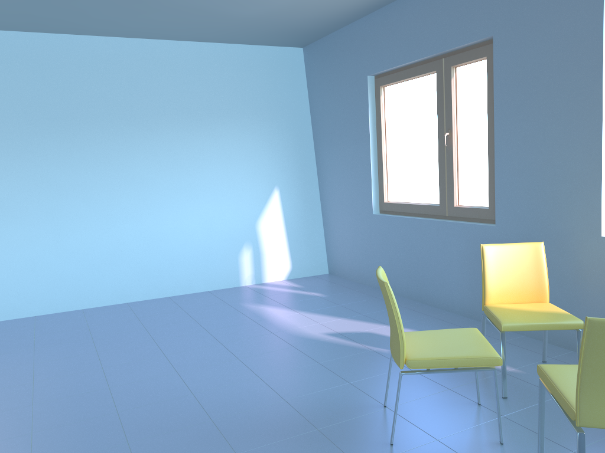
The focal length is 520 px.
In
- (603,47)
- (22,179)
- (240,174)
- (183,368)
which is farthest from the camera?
(240,174)

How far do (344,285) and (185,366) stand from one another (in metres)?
2.26

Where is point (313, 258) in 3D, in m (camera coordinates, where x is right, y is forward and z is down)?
(0.12, 5.72, 0.35)

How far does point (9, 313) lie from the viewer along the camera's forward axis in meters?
4.57

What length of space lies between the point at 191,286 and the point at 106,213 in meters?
1.07

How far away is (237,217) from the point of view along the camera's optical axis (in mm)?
5364

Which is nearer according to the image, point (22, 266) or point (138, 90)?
point (22, 266)

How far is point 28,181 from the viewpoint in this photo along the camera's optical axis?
14.9ft

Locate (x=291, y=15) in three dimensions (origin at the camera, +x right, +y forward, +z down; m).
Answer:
(-0.09, 4.54, -1.83)

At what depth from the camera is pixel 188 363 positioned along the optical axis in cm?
329

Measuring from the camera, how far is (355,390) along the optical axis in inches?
109

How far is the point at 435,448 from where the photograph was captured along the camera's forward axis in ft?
7.10

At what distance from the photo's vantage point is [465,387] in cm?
272

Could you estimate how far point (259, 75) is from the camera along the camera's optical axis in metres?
5.56

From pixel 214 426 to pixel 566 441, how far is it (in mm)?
1534

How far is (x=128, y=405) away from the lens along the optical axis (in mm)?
2730

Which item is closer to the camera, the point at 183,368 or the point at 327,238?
the point at 183,368

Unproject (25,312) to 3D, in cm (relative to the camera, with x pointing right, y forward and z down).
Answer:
(-245, 462, 76)

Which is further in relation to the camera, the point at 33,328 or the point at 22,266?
the point at 22,266

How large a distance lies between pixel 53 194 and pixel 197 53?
6.47 ft

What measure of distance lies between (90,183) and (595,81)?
403 cm

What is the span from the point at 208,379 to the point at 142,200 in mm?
2450

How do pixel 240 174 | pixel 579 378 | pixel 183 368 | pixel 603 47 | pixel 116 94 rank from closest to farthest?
pixel 579 378, pixel 603 47, pixel 183 368, pixel 116 94, pixel 240 174
